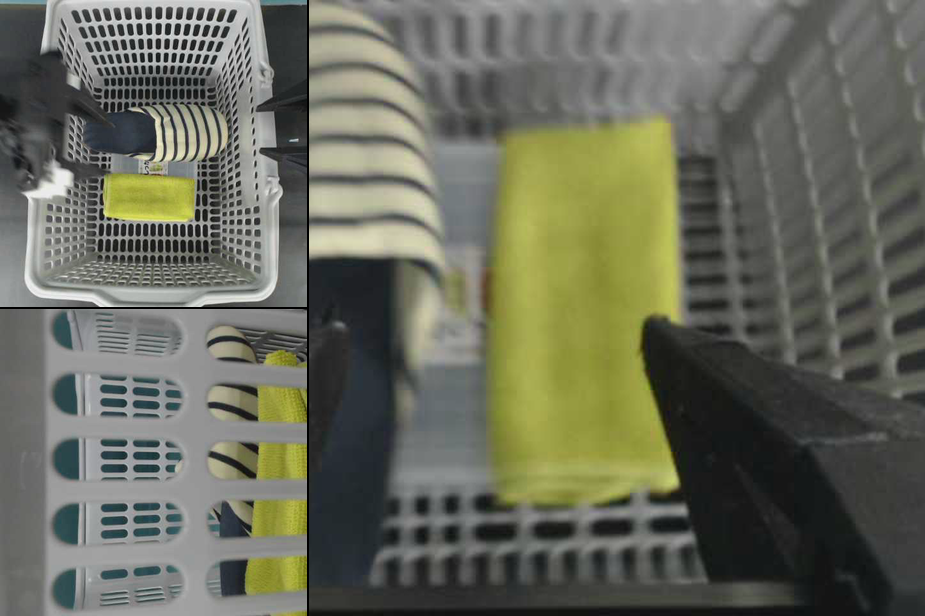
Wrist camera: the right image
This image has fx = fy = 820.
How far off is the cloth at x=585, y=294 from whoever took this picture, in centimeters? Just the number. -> 32.4
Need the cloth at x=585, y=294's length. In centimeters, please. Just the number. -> 15.3
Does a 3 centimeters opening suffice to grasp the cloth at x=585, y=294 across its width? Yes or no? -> No.
